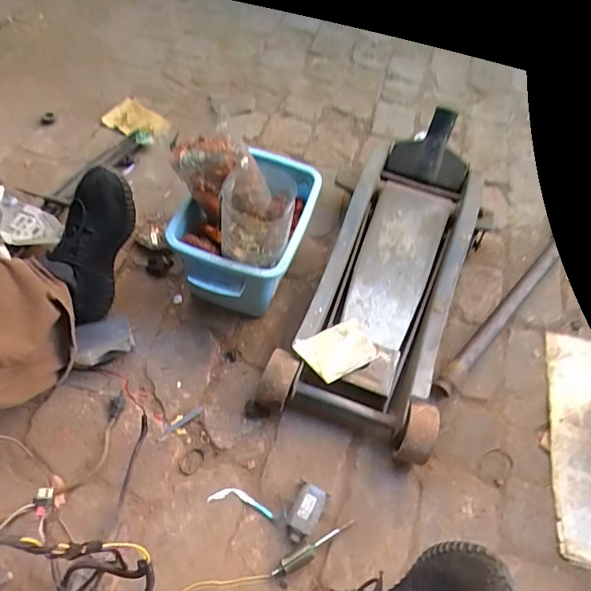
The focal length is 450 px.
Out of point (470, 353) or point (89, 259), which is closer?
point (89, 259)

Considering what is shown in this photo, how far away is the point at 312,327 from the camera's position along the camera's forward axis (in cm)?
70.8

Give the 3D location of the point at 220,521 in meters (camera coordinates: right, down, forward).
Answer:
(-0.103, 0.312, 0.626)

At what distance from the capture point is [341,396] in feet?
2.286

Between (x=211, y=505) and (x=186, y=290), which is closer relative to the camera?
(x=211, y=505)

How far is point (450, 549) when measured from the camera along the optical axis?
49.1 cm

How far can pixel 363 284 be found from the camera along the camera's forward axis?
0.773m

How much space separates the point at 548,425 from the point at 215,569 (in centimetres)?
55.9

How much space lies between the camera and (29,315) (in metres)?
0.590

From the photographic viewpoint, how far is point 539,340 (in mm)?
828

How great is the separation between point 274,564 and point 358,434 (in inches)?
8.48

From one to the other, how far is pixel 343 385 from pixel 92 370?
40.0 centimetres

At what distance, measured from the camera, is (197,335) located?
30.84 inches

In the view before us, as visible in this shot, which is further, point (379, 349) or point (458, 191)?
point (458, 191)

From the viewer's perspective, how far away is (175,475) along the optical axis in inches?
25.90

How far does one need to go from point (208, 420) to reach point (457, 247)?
1.636 feet

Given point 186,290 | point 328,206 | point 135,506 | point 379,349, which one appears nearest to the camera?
point 135,506

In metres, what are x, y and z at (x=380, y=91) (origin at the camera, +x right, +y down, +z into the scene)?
(0.255, -0.612, 1.358)

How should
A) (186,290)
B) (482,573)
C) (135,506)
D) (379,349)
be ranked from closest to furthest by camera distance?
(482,573) < (135,506) < (379,349) < (186,290)

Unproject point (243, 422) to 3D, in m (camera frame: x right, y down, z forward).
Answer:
(-0.081, 0.198, 0.704)

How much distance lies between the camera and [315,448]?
27.08 inches

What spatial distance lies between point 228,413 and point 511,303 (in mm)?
536

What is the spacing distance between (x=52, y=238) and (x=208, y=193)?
297 millimetres
